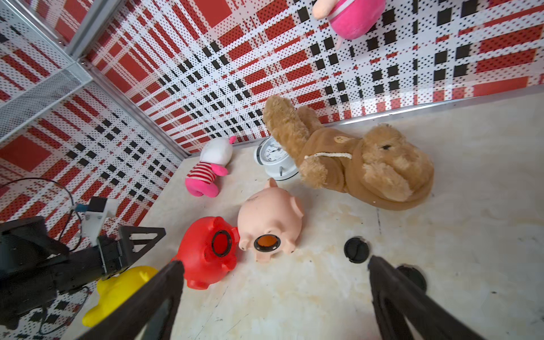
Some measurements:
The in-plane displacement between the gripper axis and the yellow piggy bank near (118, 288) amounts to 28.9 cm to the left and 25.5 cm down.
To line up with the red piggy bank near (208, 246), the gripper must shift left.
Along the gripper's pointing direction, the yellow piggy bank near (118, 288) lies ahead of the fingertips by 15.5 cm.
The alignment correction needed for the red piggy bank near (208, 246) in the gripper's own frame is 11.6 cm to the left and 17.7 cm down.
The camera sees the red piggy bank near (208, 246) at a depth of 33.4 cm.
